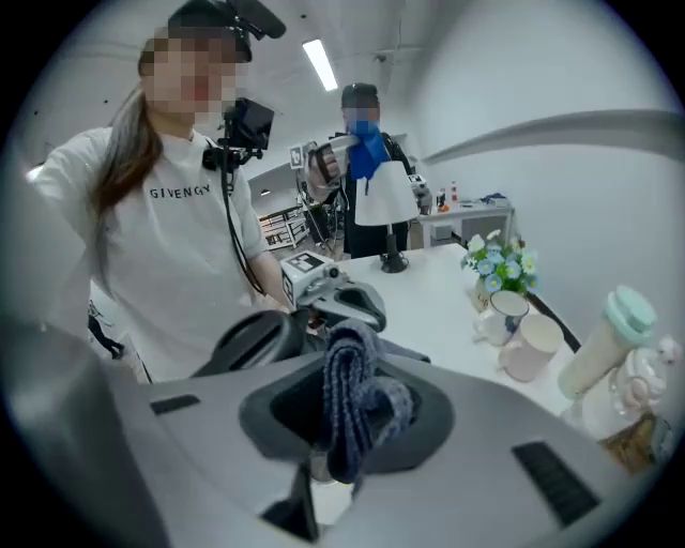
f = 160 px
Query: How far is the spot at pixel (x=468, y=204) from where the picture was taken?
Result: It's about 149.1 centimeters away.
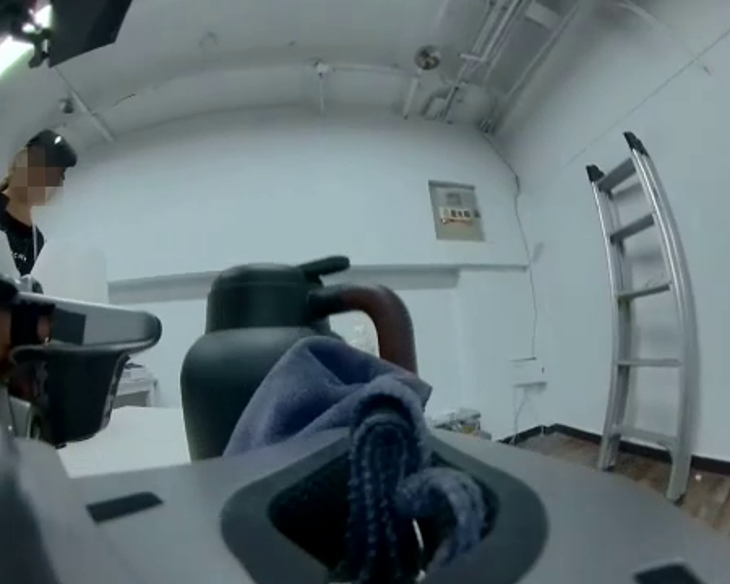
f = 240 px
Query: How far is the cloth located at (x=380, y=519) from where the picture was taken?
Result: It's about 6.2 centimeters away.
